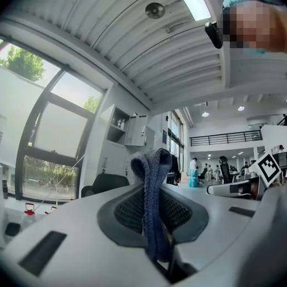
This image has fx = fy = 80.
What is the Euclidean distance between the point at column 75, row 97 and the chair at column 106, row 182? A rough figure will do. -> 1.6 m
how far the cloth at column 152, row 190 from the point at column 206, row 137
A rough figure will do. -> 8.3 m
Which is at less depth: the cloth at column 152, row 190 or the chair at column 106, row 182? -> The cloth
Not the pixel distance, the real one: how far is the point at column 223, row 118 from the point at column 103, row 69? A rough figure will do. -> 8.5 m
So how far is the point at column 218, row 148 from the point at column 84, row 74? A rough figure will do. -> 8.6 m
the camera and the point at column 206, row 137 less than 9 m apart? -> Yes
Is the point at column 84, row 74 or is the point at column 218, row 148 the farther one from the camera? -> The point at column 218, row 148
